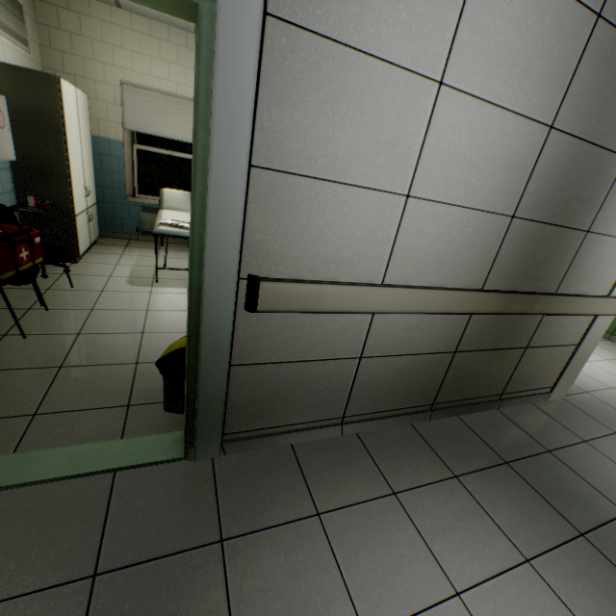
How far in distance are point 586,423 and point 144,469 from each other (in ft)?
12.1

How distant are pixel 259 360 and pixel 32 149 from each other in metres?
4.01

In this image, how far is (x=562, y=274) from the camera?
233cm

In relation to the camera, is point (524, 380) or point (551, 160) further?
point (524, 380)

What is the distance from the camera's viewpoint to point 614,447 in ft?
8.61

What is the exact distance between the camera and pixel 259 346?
1.65m

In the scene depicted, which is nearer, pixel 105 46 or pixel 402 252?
pixel 402 252

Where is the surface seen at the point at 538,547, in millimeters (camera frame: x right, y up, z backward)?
(1269, -1317, -1695)

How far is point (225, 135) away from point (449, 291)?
4.95 feet

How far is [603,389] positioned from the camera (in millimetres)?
3564

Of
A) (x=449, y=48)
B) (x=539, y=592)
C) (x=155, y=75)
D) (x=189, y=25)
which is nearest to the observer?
(x=449, y=48)

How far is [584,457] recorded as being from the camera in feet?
7.98

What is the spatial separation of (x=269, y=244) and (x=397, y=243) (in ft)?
2.36

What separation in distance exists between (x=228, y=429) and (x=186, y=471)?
0.31 metres

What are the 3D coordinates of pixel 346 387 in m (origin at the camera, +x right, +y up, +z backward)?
(0.25, -0.52, -2.02)

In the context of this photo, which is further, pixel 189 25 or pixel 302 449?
pixel 189 25

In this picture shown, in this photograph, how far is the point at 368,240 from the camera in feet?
5.27

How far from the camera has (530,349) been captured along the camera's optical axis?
104 inches

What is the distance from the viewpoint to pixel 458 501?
1.86 meters

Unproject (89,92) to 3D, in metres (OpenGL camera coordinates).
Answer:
(-3.29, 3.23, -4.63)

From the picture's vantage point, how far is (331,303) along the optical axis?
1.64 metres

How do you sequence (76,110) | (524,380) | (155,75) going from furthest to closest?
(155,75) > (76,110) > (524,380)

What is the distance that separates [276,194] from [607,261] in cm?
278
